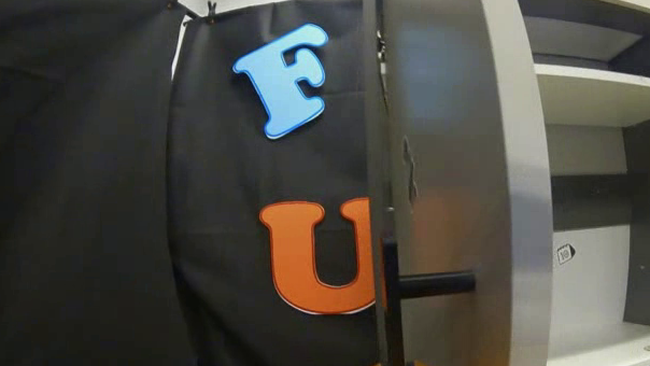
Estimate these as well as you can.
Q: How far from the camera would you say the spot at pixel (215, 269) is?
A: The depth is 0.631 m.
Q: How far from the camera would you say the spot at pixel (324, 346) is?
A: The depth is 0.581 m.
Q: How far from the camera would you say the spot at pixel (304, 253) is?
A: The depth is 0.599 m.
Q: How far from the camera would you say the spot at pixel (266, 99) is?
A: The depth is 0.641 m.
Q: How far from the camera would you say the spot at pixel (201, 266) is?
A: The depth is 0.637 m.
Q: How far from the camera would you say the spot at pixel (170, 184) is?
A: The depth is 0.668 m.
